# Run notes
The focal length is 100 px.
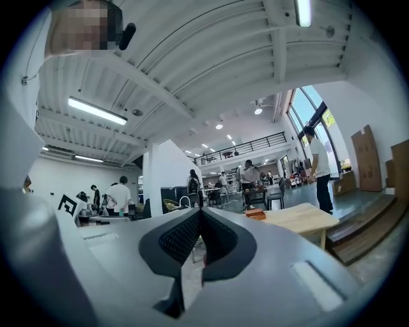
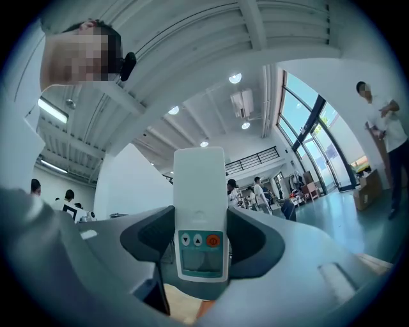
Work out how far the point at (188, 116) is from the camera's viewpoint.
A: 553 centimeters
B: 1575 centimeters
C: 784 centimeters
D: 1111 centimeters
A: 553 centimeters
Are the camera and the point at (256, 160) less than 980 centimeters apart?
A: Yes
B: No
A: Yes
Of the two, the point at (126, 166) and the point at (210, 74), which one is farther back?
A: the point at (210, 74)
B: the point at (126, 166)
B: the point at (126, 166)
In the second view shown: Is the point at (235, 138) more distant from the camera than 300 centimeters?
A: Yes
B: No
A: Yes
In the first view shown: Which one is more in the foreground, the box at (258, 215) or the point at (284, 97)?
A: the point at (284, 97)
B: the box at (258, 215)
B: the box at (258, 215)
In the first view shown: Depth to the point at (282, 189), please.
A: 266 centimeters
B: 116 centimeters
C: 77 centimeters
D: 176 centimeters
D: 176 centimeters
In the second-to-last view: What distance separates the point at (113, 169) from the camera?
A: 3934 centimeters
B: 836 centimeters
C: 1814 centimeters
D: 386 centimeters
D: 386 centimeters
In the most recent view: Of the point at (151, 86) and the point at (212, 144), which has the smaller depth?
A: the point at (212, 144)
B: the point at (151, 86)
B: the point at (151, 86)
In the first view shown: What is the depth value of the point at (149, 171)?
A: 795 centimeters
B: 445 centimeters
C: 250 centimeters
C: 250 centimeters
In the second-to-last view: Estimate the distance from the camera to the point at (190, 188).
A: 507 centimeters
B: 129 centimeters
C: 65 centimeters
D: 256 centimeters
D: 256 centimeters
